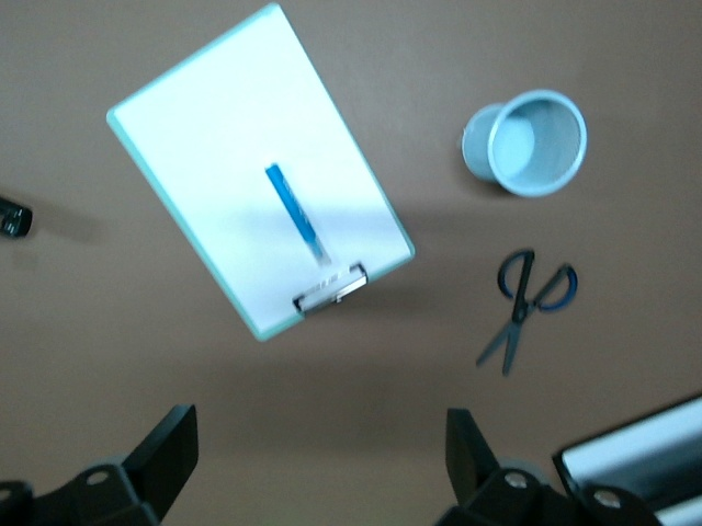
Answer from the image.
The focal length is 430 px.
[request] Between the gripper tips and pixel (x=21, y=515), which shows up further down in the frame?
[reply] Pixel (x=21, y=515)
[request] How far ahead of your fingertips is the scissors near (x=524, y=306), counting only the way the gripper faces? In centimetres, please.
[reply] 35.1 cm
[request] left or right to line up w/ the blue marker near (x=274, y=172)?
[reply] Left
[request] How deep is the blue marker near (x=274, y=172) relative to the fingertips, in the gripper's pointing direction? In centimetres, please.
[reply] 31.8 cm
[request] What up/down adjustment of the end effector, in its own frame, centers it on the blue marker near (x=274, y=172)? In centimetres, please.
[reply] Up by 12.5 cm
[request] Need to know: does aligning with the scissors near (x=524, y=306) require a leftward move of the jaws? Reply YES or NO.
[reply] NO
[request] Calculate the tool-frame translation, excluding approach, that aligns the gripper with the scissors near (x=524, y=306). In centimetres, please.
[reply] Right by 22.4 cm, down by 3.2 cm
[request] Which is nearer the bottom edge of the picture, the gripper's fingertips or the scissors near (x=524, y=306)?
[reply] The gripper's fingertips
